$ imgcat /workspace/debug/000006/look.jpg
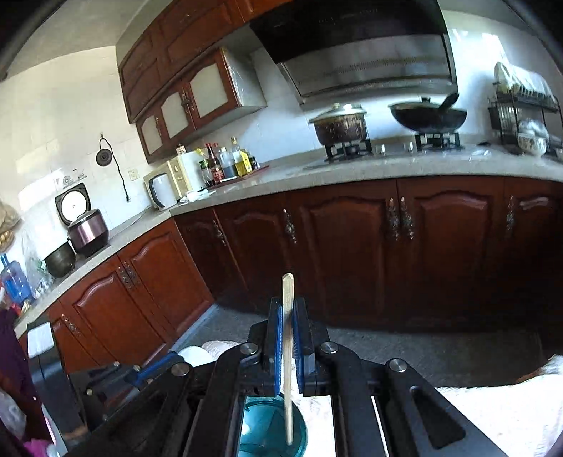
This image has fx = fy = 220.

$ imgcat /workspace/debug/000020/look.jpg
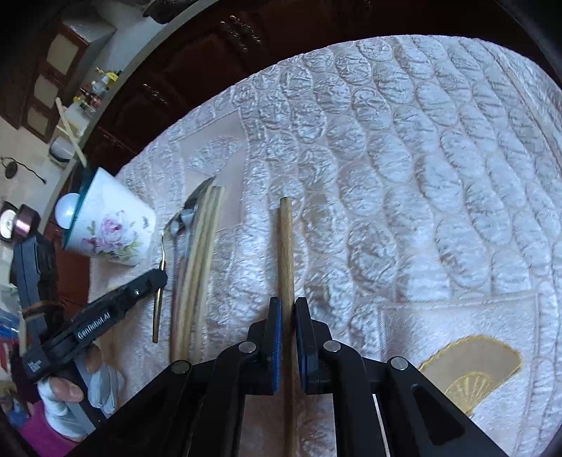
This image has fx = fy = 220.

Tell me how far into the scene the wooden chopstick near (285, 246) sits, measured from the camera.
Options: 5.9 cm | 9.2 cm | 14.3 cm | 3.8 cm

14.3 cm

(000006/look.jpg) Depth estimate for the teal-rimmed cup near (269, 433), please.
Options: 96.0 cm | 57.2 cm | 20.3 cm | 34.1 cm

20.3 cm

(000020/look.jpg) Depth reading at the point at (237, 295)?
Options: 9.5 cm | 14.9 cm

14.9 cm

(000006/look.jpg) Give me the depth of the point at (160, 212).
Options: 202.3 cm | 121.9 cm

121.9 cm

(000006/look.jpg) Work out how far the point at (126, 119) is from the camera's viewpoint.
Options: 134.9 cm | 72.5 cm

134.9 cm

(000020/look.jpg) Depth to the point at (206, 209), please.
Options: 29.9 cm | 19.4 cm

19.4 cm

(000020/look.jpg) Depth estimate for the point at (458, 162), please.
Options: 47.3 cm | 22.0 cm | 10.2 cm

10.2 cm

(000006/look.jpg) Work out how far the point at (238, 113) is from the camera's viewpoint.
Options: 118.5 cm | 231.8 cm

118.5 cm

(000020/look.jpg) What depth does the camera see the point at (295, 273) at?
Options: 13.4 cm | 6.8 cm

13.4 cm

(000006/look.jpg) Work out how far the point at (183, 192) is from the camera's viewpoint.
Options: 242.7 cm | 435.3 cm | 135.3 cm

135.3 cm

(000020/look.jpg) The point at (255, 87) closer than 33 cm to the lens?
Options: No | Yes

Yes

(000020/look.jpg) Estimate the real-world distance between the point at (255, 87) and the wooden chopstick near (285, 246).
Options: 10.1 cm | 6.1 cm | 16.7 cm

16.7 cm

